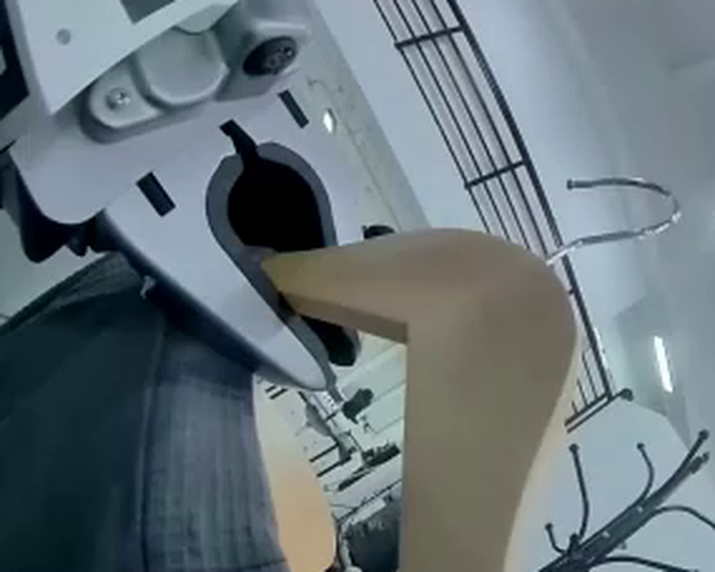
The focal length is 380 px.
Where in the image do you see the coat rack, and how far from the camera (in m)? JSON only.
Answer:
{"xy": [648, 505], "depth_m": 0.530}

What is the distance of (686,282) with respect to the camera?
372.0cm

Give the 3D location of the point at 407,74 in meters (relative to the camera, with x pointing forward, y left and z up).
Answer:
(3.941, -0.405, 2.208)

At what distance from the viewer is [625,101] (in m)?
3.816

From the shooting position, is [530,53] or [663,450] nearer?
[663,450]

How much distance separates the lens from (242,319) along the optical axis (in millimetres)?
133

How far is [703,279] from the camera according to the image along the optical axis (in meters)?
3.515

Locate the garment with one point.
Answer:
(81, 442)

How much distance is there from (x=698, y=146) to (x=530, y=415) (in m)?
5.140

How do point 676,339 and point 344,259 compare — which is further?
point 676,339

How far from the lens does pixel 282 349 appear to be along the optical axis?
144 mm

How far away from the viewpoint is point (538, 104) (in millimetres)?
3924

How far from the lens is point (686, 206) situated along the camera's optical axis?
11.638 feet

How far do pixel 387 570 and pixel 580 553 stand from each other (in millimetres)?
3147

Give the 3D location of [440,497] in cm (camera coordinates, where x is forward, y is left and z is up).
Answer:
(8.0, -1.8, -5.1)

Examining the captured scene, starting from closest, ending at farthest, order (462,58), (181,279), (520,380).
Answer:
(520,380) < (181,279) < (462,58)

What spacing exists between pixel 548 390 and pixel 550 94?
4879 millimetres

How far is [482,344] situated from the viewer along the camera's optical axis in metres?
0.096

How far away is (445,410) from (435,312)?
3.0 cm
